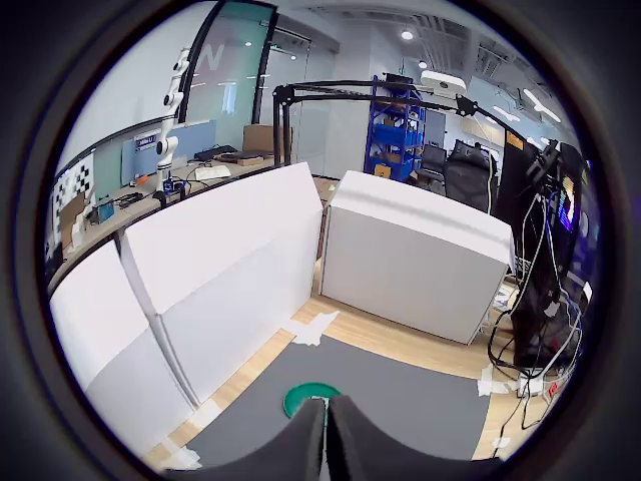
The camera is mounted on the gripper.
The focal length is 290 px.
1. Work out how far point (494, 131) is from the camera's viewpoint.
I'd estimate 389.3 centimeters.
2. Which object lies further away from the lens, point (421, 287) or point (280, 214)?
Point (421, 287) sits farther back.
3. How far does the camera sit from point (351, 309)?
It's 55.2 centimeters away.
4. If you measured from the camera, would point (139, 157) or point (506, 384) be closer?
It's point (506, 384).
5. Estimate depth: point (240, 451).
That's 23.7 centimeters.
